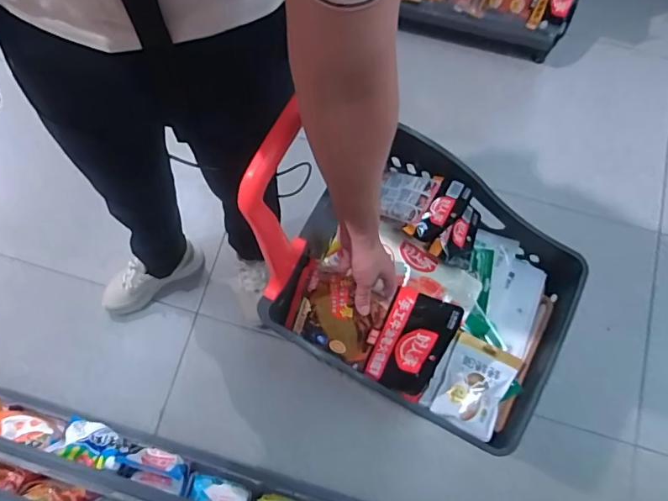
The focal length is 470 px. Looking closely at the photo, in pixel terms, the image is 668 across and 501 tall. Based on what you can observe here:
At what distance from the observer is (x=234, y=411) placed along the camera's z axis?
3.913 ft

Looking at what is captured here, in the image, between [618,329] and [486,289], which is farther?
[618,329]

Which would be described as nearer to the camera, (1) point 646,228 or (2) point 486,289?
(2) point 486,289

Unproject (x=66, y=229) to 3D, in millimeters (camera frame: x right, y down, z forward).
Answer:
(-797, -64, 1351)

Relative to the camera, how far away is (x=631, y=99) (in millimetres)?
1536

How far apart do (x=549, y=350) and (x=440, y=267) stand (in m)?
0.239

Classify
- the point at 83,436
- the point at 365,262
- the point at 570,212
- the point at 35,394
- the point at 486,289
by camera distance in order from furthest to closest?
the point at 570,212 → the point at 35,394 → the point at 83,436 → the point at 486,289 → the point at 365,262

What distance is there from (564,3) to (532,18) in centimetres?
8.3

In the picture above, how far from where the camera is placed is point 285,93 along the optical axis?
61.1 centimetres

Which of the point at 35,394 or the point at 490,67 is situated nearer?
the point at 35,394

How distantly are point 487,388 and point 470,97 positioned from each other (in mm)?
1218

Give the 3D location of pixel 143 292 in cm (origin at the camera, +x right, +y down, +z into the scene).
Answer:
(-51.5, 11.5, 123.1)

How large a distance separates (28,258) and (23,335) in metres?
0.244

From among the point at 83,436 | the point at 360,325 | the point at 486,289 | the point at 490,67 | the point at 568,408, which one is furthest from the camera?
the point at 490,67

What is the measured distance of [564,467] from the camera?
1.238m

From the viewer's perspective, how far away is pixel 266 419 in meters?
1.211

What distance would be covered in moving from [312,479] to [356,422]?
18.2 centimetres

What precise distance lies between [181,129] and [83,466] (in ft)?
2.267

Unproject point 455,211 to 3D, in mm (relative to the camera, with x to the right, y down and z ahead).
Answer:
(197, -62, 793)

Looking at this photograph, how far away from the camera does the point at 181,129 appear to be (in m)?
0.613

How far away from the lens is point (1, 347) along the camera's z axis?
1.163m

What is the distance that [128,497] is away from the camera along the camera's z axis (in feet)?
2.574

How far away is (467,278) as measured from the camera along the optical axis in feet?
2.749
